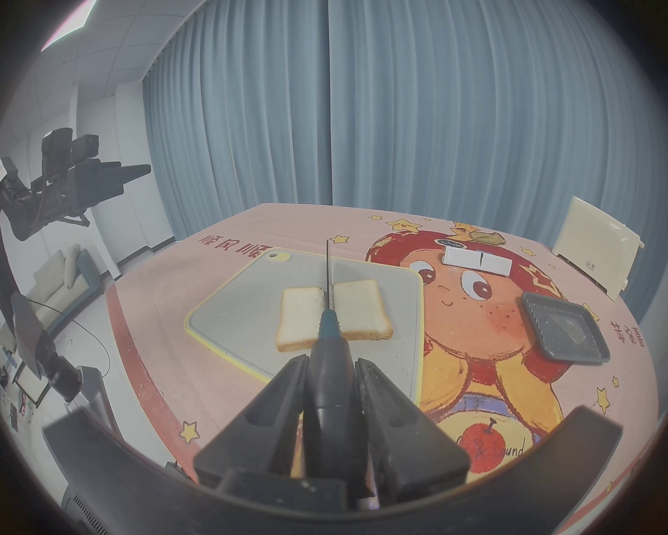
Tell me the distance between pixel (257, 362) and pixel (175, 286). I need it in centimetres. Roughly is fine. Approx. 22 cm.
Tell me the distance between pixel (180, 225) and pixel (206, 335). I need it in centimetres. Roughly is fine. Approx. 307 cm.
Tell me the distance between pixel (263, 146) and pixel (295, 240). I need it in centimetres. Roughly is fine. Approx. 117 cm.
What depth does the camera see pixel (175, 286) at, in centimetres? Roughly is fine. Approx. 24 cm.
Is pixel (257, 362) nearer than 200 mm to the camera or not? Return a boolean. True
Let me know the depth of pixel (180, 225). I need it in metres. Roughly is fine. Approx. 2.18 m.
